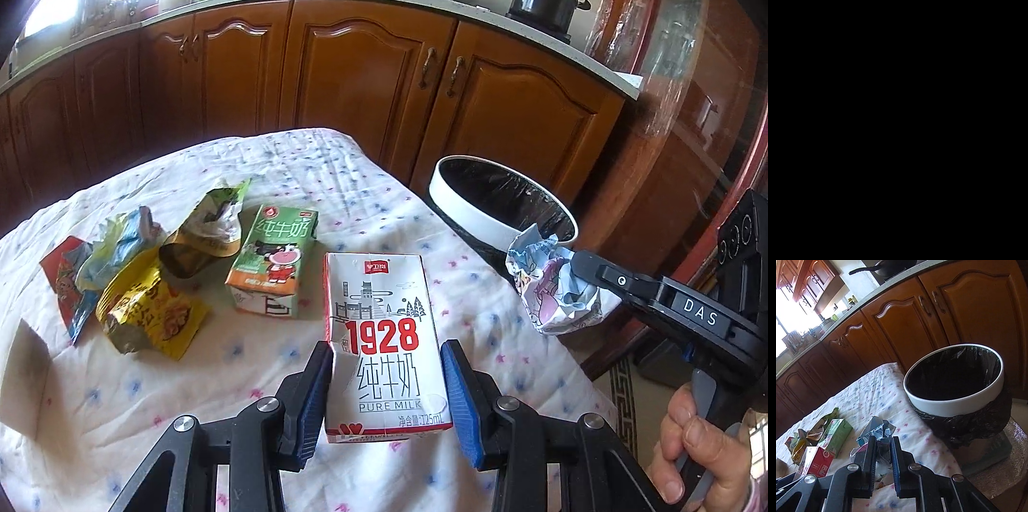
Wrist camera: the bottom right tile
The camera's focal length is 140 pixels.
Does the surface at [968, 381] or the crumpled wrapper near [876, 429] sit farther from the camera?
surface at [968, 381]
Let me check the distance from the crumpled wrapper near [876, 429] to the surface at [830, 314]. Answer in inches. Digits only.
87.0
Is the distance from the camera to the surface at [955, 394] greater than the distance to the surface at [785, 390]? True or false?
false
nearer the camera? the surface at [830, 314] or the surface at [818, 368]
surface at [818, 368]
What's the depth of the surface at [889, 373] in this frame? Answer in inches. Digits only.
16.2
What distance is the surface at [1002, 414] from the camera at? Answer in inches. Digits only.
7.5
